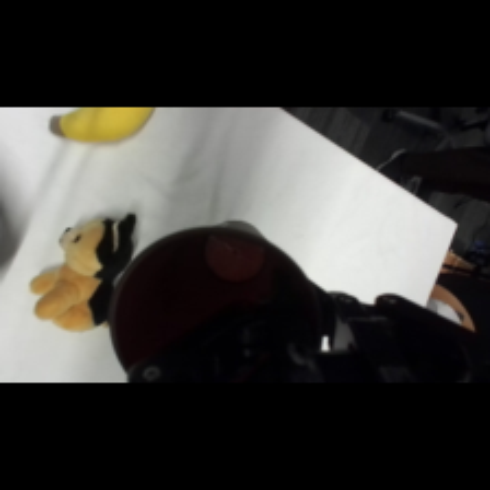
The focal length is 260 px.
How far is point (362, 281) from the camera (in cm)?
47.1
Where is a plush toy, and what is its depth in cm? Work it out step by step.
Position in the image: (77, 294)
Edges: (59, 324), (101, 222)
Size in pixels = √((101 - 59)² + (324 - 222)²) = 110 px
True size ≈ 10.8 cm
Distance = focal length × true size / size in pixels = 260 × 10.8 / 110 = 25.5 cm
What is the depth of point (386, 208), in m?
0.474
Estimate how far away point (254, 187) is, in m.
0.381
